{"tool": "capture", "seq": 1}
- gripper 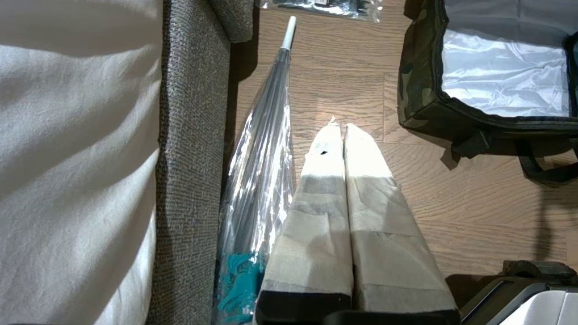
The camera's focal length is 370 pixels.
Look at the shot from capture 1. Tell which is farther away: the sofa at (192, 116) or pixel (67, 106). The sofa at (192, 116).
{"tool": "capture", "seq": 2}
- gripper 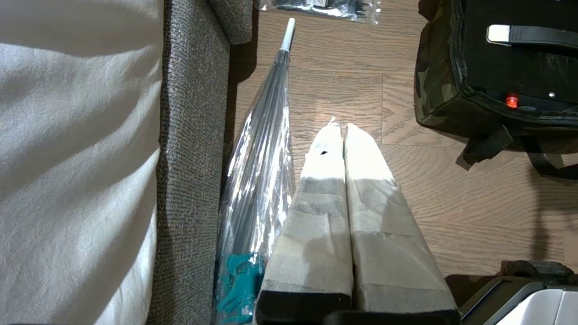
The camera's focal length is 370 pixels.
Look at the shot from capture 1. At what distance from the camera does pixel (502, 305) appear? Approximately 36.4cm.
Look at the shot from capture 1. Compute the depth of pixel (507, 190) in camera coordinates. Approximately 63.4cm.
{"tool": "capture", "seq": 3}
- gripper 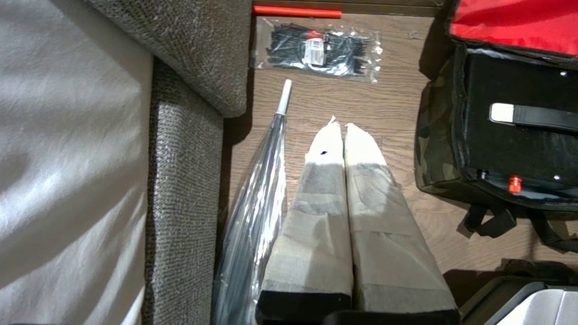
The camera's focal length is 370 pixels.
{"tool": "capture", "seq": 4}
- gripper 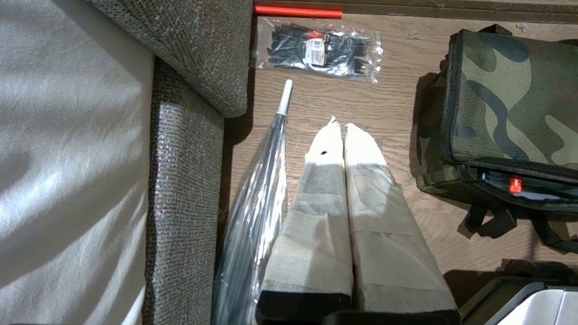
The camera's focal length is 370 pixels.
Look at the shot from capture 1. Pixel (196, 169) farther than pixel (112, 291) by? Approximately 16.3cm.
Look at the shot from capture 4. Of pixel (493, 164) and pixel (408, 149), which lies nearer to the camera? Pixel (493, 164).
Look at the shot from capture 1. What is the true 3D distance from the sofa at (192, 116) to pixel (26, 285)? Approximately 24.1cm.
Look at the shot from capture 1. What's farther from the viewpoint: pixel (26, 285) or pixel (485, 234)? Pixel (485, 234).
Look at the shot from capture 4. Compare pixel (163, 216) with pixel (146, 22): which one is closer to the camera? Pixel (146, 22).
